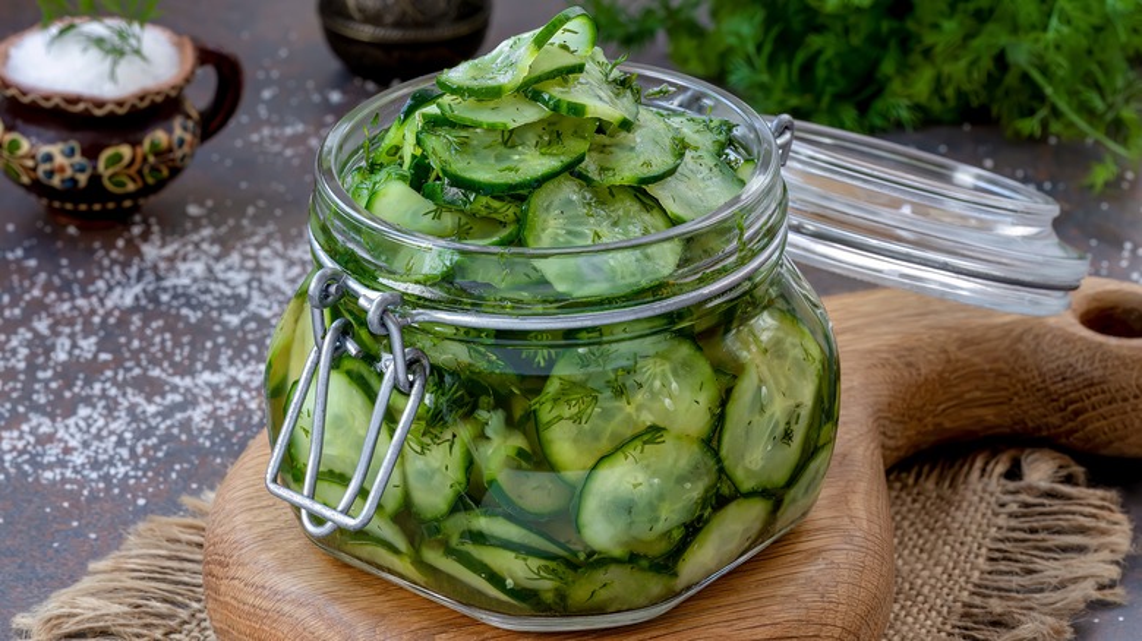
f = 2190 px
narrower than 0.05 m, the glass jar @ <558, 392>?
no
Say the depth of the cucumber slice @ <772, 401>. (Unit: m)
0.469
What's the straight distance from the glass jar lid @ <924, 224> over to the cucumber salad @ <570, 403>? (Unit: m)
0.161
